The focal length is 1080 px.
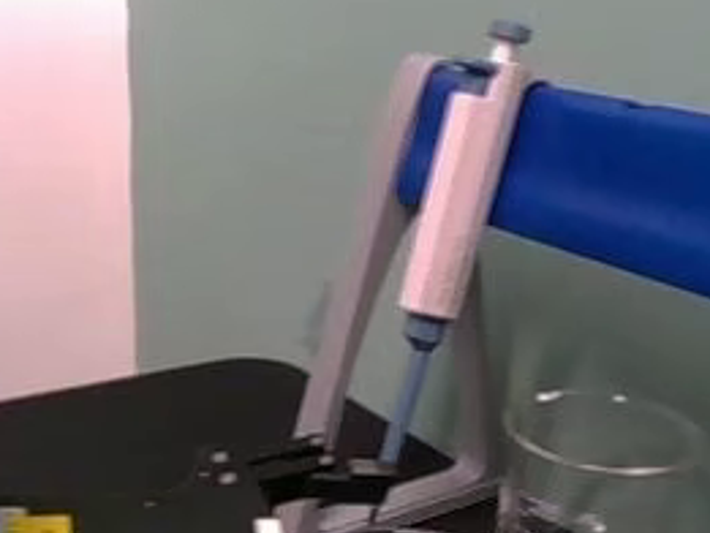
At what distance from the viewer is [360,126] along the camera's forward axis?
759 mm

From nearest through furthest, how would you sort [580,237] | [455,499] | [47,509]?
1. [47,509]
2. [580,237]
3. [455,499]

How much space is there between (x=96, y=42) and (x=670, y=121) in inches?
27.87

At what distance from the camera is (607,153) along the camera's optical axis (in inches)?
18.01

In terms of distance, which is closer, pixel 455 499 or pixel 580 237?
pixel 580 237

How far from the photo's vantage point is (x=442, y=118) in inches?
20.64

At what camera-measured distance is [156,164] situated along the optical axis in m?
1.031

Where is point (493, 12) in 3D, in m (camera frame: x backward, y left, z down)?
(-0.641, -0.081, -0.149)

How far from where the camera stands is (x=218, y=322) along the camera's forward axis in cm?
97.3

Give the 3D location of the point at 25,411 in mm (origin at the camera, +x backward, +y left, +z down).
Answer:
(-735, 229, 102)

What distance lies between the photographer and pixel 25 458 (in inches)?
26.54

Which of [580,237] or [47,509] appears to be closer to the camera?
[47,509]

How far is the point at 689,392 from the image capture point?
55.9 cm

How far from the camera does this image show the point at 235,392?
2.608 ft

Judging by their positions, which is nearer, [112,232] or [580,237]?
[580,237]

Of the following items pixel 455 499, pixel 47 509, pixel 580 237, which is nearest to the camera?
pixel 47 509

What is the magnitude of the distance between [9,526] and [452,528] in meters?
0.340

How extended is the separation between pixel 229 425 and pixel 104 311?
1.337ft

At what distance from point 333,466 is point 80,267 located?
0.731 metres

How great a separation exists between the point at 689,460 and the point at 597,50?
9.08 inches

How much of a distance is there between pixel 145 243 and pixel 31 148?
0.143 meters

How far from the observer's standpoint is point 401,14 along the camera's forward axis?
71.1cm

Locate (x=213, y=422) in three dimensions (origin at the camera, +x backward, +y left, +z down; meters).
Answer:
(-0.747, 0.099, 0.110)
